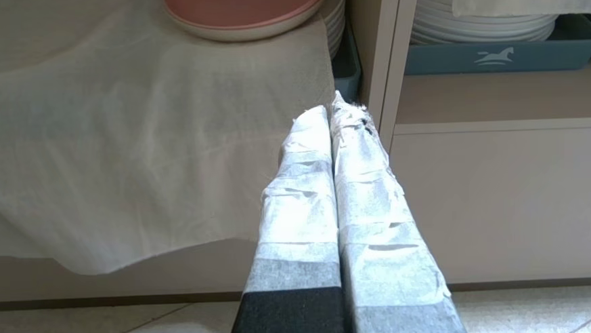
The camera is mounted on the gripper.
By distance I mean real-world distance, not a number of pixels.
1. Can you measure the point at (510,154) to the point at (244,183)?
306 mm
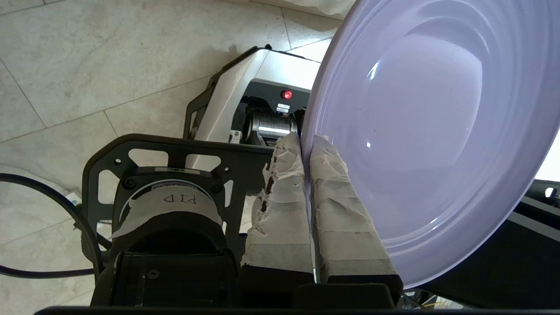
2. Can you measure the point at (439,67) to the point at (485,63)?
37 mm
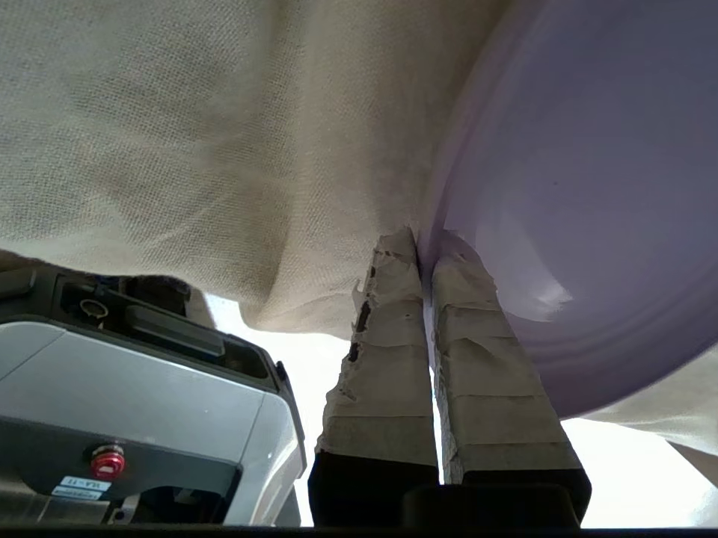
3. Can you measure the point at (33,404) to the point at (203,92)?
372 mm
